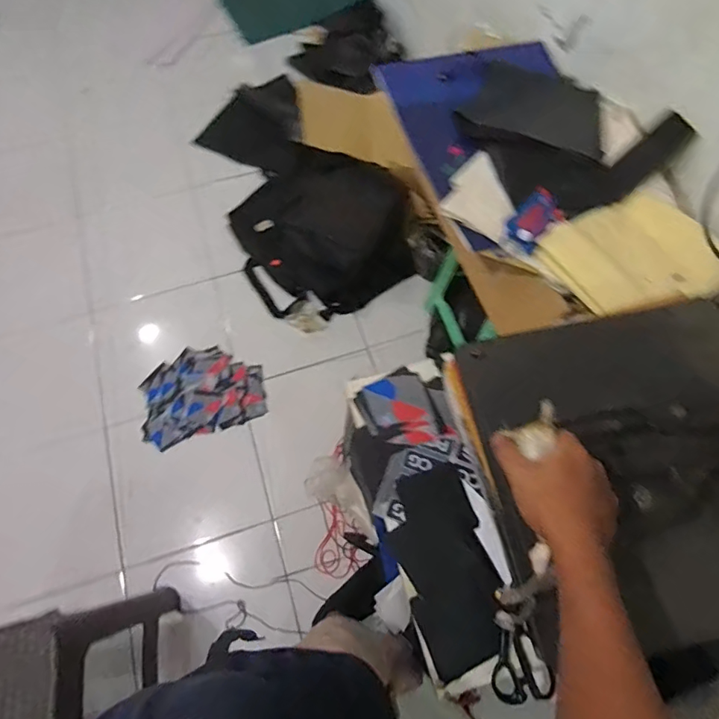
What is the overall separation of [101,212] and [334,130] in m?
0.854

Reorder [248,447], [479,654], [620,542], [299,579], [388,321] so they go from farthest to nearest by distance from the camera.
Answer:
[388,321], [248,447], [299,579], [479,654], [620,542]

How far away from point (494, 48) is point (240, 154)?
1220mm

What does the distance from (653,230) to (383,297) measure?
80.5cm

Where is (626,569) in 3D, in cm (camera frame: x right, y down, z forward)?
(29.0, 22.8, 54.3)

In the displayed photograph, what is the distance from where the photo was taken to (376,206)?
1620mm

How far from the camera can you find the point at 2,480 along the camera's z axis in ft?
4.508

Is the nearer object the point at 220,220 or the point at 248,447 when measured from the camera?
the point at 248,447

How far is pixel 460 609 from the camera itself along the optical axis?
2.301 feet

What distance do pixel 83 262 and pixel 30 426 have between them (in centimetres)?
54.3

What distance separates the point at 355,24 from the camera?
2.052m

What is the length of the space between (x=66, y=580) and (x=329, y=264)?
1.128 m

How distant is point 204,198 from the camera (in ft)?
5.670

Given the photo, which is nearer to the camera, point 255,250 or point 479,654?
point 479,654

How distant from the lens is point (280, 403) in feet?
4.746

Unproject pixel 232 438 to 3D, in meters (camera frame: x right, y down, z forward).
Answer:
(-0.359, 0.224, 1.414)

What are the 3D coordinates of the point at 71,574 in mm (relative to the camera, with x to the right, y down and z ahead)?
(-735, 549, 1277)

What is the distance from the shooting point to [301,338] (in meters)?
1.527

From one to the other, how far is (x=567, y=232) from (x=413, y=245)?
0.692 meters

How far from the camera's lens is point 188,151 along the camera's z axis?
1.959 m

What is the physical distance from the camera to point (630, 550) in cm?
54.7

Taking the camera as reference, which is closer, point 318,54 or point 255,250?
point 255,250

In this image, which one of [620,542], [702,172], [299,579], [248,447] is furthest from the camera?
[248,447]
